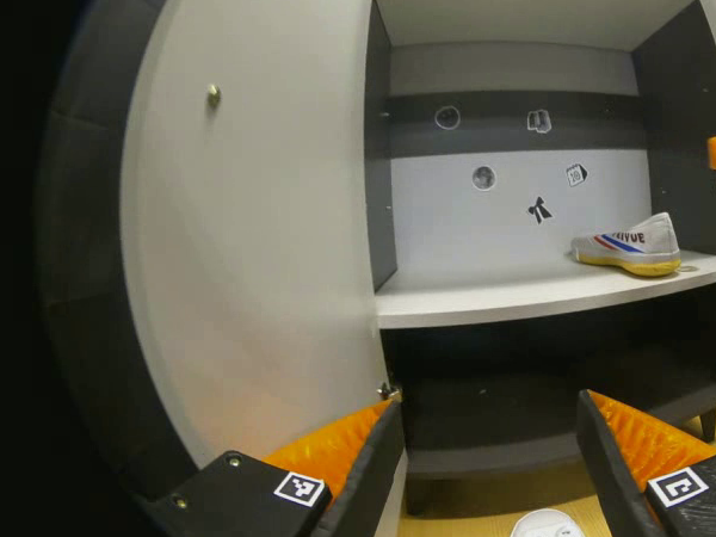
Estimate how far from the lens pixel (426, 360) is.
A) 31.6 cm
B) 145.8 cm
C) 67.8 cm
Answer: C) 67.8 cm
depth of pixel (646, 458)
A) 8.2 cm
B) 11.8 cm
Answer: A) 8.2 cm
What is the distance between the camera and pixel (606, 352)?
A) 58.1 cm
B) 27.4 cm
C) 12.9 cm
D) 123.0 cm
Answer: A) 58.1 cm
I'm trying to figure out if pixel (382, 436) or pixel (405, 85) is closer to the camera. Which?
A) pixel (382, 436)
B) pixel (405, 85)
Answer: A) pixel (382, 436)
How far are pixel (622, 461) and pixel (405, 85) from each other?
A) 19.2 cm
B) 36.0 cm
C) 67.7 cm
Answer: C) 67.7 cm
Give the depth of pixel (622, 461) relative to the camera.
A) 8.4 cm
B) 5.2 cm
Answer: A) 8.4 cm
Could you estimate how far pixel (608, 341) is from the camera?
A) 60.1 cm
B) 124.2 cm
Answer: A) 60.1 cm
